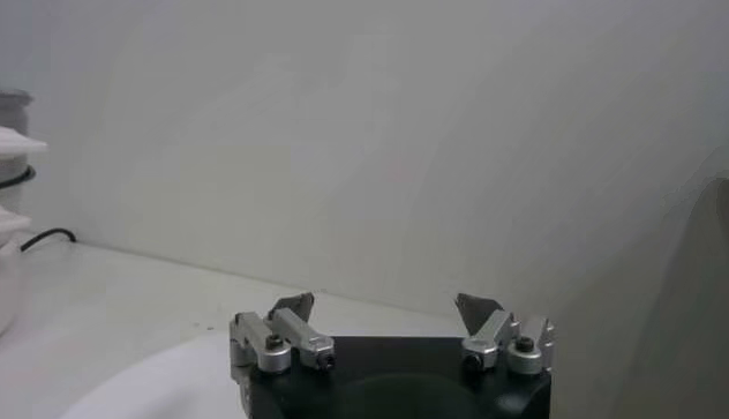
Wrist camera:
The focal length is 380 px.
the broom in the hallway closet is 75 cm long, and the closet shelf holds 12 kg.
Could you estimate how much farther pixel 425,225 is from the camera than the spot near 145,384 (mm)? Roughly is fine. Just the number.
227
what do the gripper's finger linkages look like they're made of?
they look like they're made of silvery metal.
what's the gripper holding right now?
nothing
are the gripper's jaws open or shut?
the jaws are wide open.
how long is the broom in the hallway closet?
the broom is 75 cm long.
